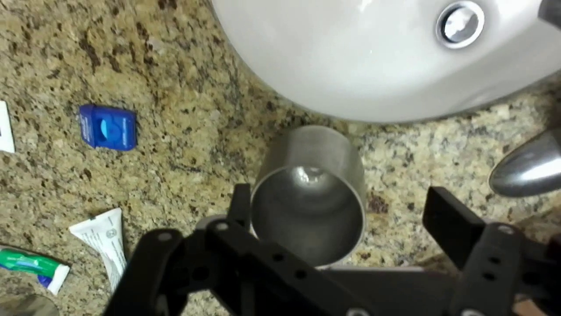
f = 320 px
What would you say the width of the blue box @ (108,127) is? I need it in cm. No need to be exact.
approx. 5cm
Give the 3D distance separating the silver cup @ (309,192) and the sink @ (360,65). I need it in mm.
approx. 124mm
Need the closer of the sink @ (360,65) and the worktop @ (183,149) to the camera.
the sink
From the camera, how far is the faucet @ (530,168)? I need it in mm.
approx. 271mm
